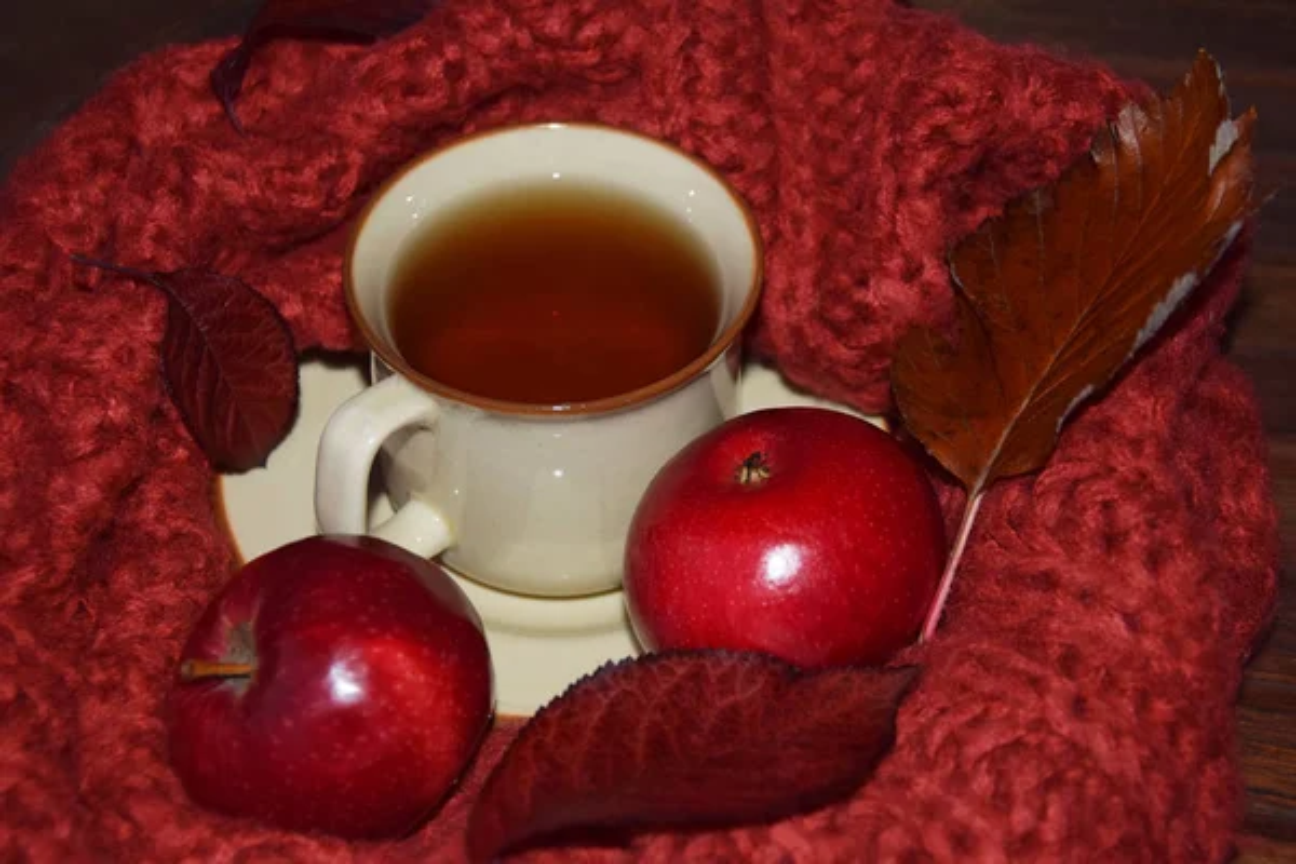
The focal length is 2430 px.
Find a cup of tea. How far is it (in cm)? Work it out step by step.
Pixel: (536, 348)
Opposite edges: (420, 551), (653, 141)
Span in the image = sqrt((653 - 420)^2 + (551 - 141)^2) = 472 px
Actual span: about 10.4 cm
Distance from the camera = focal length * actual span / span in the image = 2430 * 10.4 / 472 = 53.5 cm
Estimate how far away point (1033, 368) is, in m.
0.492
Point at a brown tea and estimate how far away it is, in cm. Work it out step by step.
Pixel: (554, 297)
Opposite edges: (394, 301), (718, 292)
Span in the image = sqrt((718 - 394)^2 + (301 - 292)^2) = 324 px
Actual span: about 7.3 cm
Distance from the camera = focal length * actual span / span in the image = 2430 * 7.3 / 324 = 54.8 cm
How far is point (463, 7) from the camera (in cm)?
55.2
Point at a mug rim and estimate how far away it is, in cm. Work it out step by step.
Pixel: (562, 407)
Opposite edges: (342, 286), (757, 294)
Span in the image = sqrt((757 - 342)^2 + (294 - 286)^2) = 415 px
Actual span: about 8.4 cm
Distance from the camera = focal length * actual span / span in the image = 2430 * 8.4 / 415 = 49.2 cm
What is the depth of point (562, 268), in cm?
56.1
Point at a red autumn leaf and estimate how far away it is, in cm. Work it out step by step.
Pixel: (1074, 288)
Opposite edges: (923, 633), (1225, 93)
Span in the image = sqrt((1225 - 923)^2 + (633 - 93)^2) = 619 px
Actual span: about 12.4 cm
Distance from the camera = focal length * actual span / span in the image = 2430 * 12.4 / 619 = 48.7 cm
